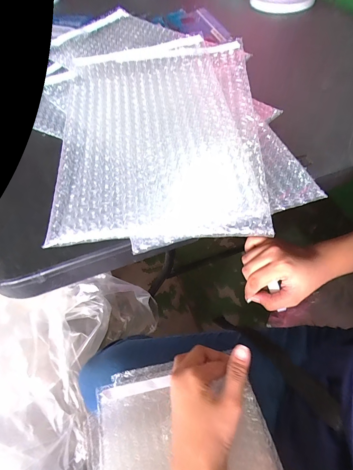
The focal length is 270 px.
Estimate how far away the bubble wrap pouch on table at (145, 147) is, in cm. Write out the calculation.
Edge pixels: (48, 227), (273, 229)
True span ~ 25.0 cm
Span in the image = sqrt((273 - 48)**2 + (229 - 227)**2) = 225 px
Distance = focal length * true span / span in the image = 270 * 25.0 / 225 = 30.0 cm
